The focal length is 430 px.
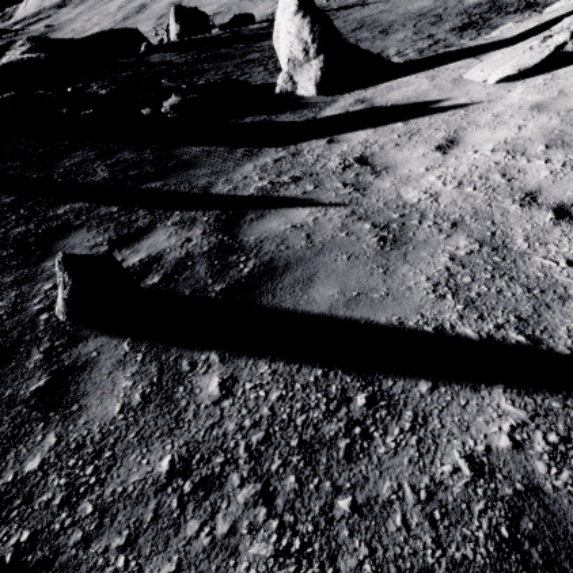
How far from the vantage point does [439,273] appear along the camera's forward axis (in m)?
3.53

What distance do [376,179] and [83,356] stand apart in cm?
399

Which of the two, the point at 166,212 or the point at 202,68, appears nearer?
the point at 166,212

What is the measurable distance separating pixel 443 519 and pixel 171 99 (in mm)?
11610

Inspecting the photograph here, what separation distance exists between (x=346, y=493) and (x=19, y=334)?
2708mm

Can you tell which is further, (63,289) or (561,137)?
(561,137)

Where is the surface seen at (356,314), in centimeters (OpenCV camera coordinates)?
(47, 20, 315)

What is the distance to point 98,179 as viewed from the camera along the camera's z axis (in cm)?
655

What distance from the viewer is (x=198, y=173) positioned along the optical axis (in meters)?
6.67

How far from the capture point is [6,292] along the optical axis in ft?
12.2

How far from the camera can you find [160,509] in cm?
195

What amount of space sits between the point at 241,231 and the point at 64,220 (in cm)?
240

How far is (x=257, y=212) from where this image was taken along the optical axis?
497 cm

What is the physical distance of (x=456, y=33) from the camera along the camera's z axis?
1829 centimetres

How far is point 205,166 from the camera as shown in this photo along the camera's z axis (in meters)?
6.97

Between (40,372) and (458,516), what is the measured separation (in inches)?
102

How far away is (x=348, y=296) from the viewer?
11.0 feet

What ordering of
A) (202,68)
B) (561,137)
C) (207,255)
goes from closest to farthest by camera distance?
1. (207,255)
2. (561,137)
3. (202,68)

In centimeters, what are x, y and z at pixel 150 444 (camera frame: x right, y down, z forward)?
(-75, 86, 226)

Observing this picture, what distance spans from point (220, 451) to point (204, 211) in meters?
3.54

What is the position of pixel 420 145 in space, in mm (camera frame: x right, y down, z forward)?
(1734, -1870, 6095)

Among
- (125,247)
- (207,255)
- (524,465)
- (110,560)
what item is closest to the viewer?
(110,560)

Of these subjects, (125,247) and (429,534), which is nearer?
(429,534)
